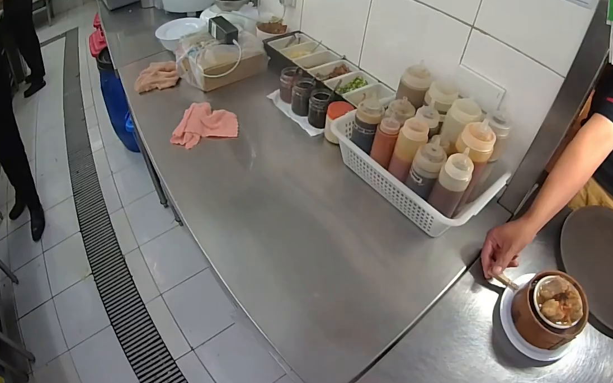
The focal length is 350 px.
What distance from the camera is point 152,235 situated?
5.409 ft

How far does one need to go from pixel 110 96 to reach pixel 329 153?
60.36 inches

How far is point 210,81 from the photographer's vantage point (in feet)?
3.158

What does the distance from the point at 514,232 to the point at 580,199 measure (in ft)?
1.465

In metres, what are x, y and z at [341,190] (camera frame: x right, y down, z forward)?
(0.084, -0.001, 0.825)

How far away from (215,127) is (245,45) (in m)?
0.335

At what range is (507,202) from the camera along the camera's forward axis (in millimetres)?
701

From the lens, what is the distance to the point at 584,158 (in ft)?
1.831

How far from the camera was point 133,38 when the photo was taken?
2469mm

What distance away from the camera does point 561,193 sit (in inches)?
21.68

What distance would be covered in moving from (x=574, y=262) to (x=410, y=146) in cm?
51.1

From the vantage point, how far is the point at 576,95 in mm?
466

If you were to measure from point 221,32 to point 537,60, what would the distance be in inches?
36.58

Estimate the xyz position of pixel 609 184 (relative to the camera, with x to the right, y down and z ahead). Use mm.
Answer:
(812, 2, 669)

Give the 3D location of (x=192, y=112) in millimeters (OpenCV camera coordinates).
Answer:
(-307, -195, 855)

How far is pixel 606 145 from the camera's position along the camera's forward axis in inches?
21.73

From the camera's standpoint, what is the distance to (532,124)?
577 millimetres
